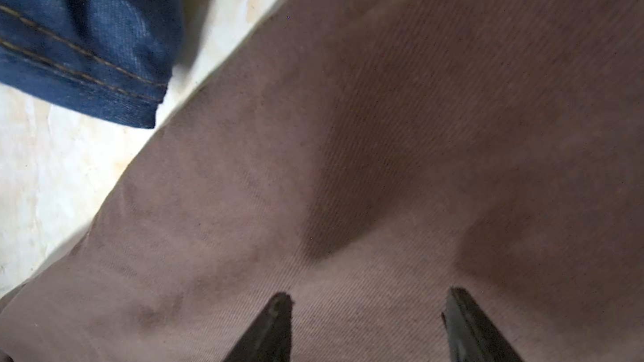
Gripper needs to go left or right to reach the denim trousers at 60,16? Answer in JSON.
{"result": "left"}
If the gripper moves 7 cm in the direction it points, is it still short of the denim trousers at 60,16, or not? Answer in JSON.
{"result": false}
